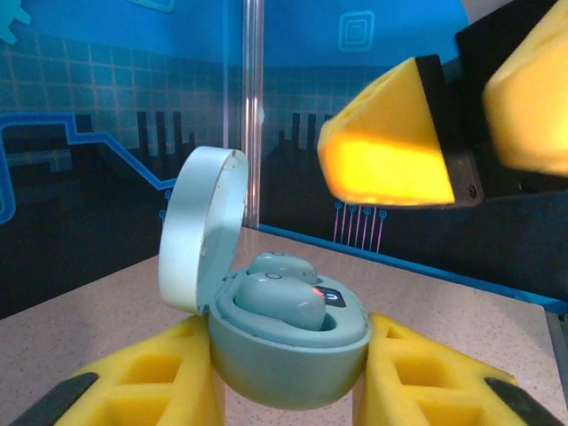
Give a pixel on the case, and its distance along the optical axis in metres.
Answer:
(287, 355), 0.064 metres

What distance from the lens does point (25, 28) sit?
0.467 meters

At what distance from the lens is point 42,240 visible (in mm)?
535

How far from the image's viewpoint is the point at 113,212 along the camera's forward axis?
63.2 cm

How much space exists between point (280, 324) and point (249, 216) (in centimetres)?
89.2

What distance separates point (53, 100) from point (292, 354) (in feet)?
1.963

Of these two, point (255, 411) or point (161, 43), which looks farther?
point (161, 43)

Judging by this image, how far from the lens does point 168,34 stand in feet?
2.160

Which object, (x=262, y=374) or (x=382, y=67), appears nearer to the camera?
(x=262, y=374)

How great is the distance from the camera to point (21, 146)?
48.9cm

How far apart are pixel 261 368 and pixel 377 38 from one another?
0.768 m

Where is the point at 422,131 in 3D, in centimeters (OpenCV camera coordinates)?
(5.0, -2.9, 12.5)

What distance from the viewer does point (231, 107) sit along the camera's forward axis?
33.35 inches

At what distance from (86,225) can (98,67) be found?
0.264m

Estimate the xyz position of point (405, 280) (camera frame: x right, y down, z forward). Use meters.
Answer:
(0.237, 0.134, 0.675)

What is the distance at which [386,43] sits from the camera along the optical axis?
0.696 metres

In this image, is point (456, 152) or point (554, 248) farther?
point (554, 248)

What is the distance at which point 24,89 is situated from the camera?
47.8 cm
